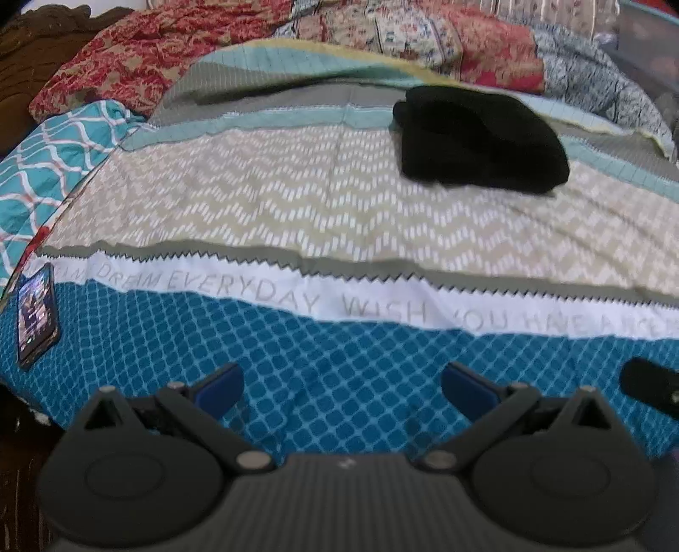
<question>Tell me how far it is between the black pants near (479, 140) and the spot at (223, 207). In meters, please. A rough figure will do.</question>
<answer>roughly 0.30 m</answer>
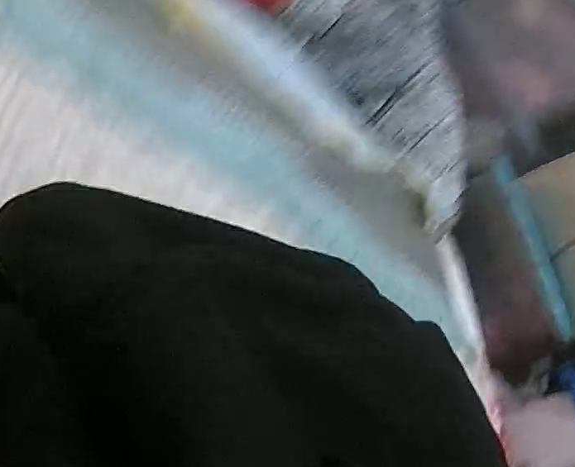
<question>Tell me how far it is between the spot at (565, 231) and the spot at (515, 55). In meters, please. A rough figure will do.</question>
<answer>roughly 0.50 m</answer>
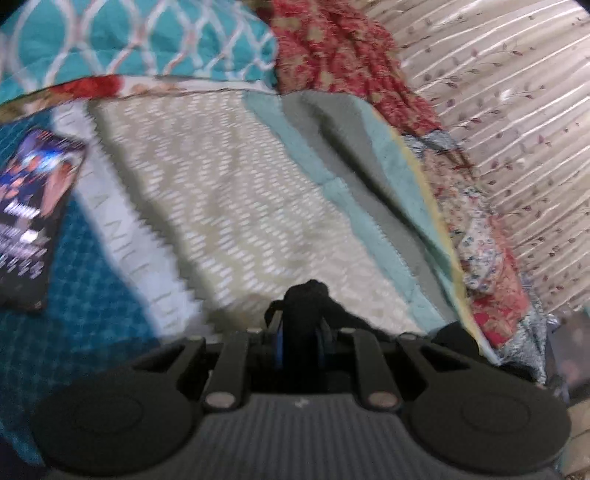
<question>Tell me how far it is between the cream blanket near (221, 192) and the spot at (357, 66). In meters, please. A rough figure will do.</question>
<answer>roughly 0.66 m</answer>
